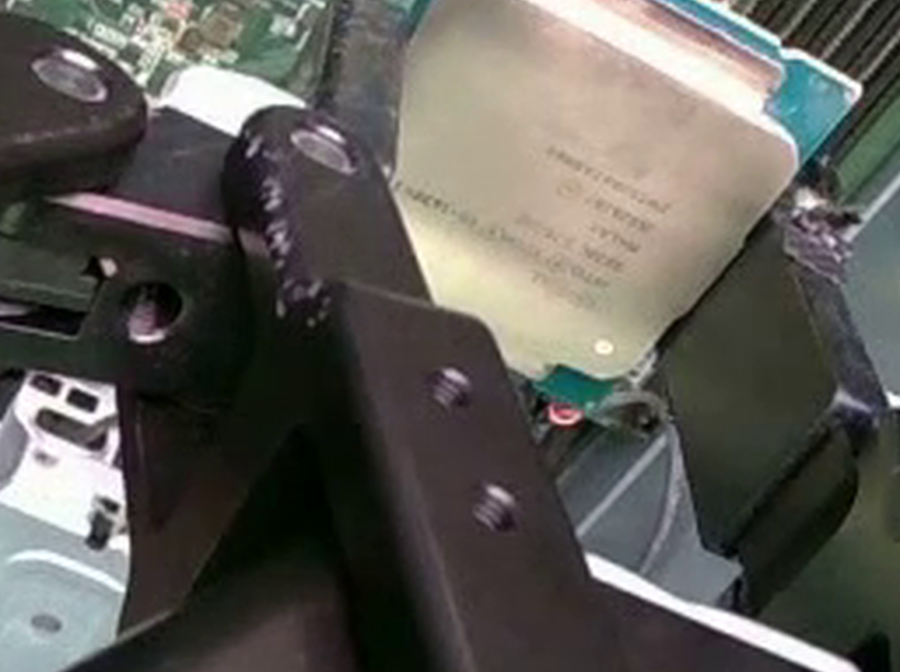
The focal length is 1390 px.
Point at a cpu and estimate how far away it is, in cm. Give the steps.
Position in the image: (579, 169)
Opposite edges: (402, 60), (734, 255)
Span in the image = √((734 − 402)² + (255 − 60)²) = 385 px
Real span ≈ 4.2 cm
Depth = focal length × real span / span in the image = 1390 × 4.2 / 385 = 15.2 cm
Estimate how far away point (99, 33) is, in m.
0.296
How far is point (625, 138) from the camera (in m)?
0.144
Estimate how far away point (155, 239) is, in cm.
10.2
